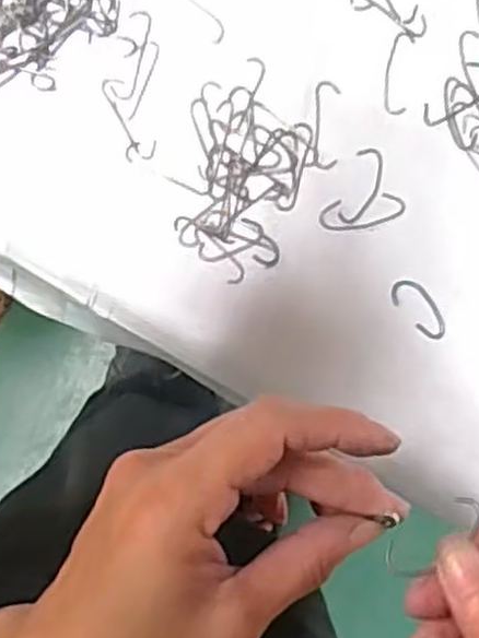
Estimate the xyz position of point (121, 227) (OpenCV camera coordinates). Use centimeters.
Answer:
(-5.7, -4.4, 41.7)

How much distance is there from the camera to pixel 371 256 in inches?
16.67

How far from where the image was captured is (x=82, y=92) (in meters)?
0.42

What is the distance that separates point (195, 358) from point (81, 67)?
0.15 metres

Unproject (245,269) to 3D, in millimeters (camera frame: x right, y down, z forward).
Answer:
(3, -24, 417)

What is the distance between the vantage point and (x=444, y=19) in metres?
0.43

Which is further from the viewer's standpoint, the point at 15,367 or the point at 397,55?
the point at 15,367

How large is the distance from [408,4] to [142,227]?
0.18 m

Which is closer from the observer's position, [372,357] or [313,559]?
[313,559]

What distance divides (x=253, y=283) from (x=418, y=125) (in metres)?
0.12

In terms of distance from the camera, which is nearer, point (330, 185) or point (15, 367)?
point (330, 185)

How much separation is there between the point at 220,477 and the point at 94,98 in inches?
9.70

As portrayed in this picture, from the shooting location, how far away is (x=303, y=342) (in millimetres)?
419

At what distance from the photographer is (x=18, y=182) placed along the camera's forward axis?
419mm

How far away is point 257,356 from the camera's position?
16.47 inches

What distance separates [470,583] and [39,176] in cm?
29.0

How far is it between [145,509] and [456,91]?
297mm

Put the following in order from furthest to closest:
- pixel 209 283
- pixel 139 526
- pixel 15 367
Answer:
pixel 15 367 > pixel 209 283 > pixel 139 526

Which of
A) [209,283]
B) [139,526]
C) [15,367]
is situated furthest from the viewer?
[15,367]

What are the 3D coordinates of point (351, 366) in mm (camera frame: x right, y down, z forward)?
(57, 24, 420)

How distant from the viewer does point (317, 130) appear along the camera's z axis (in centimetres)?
42.5

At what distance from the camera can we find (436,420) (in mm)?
419

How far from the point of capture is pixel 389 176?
427mm
